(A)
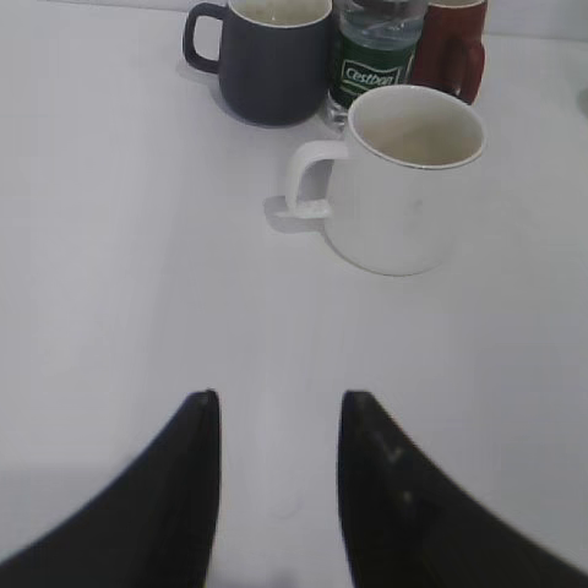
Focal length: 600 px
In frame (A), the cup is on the right.
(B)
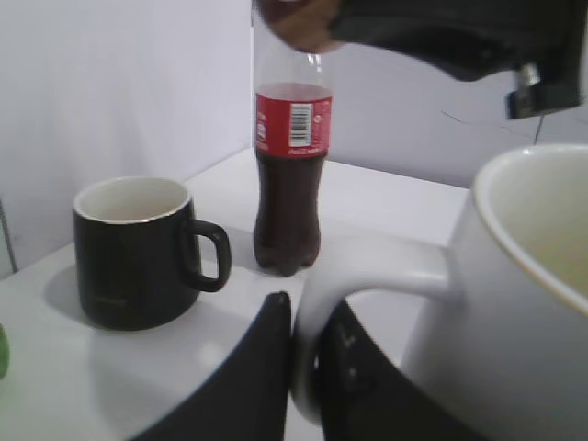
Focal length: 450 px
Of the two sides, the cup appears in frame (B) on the left.
